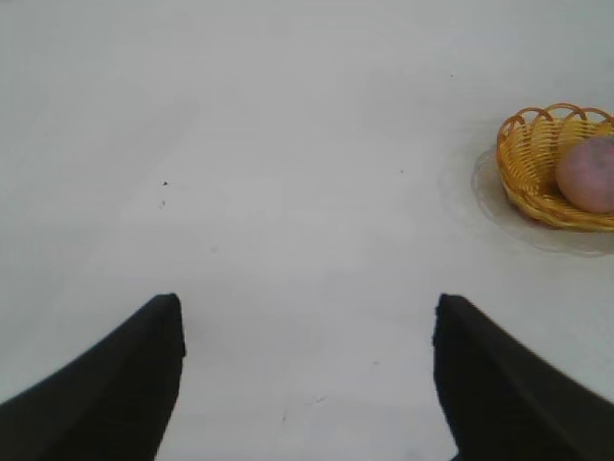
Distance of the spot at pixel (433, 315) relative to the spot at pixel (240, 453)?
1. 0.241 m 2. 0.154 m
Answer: 2
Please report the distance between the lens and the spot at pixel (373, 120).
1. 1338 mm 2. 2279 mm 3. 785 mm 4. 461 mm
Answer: 4
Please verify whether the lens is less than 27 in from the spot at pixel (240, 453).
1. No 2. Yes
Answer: 2
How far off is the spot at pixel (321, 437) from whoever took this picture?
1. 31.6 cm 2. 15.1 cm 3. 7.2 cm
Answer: 1
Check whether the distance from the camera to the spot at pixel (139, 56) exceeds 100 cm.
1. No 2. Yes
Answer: 1
